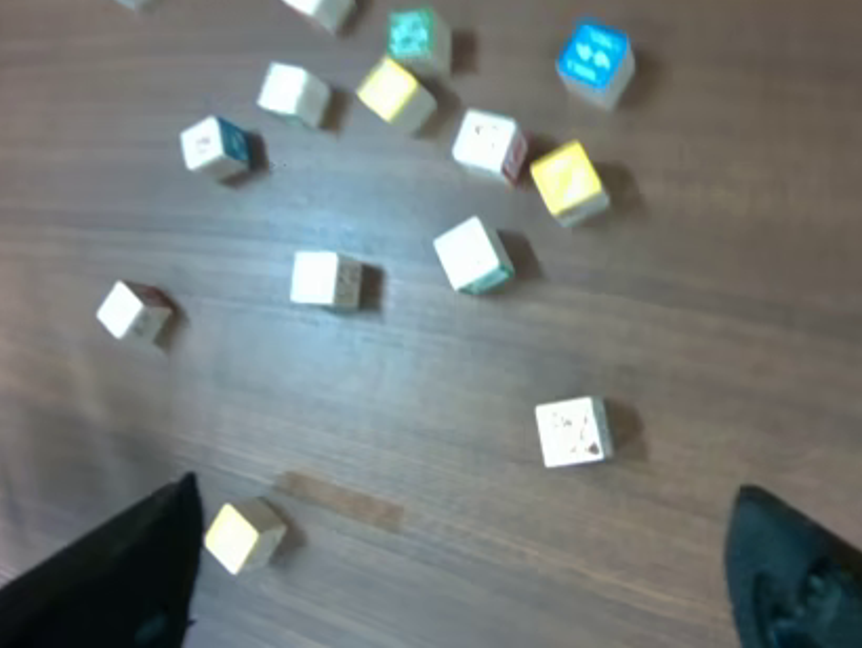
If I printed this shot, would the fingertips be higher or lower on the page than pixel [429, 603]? Higher
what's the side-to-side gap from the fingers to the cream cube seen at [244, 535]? Left by 12.8 centimetres
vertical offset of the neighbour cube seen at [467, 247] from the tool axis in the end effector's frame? Down by 7.4 centimetres
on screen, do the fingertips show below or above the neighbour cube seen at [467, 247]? Below
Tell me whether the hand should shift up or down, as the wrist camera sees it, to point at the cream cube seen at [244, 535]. Down
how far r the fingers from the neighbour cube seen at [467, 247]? 28.3 centimetres
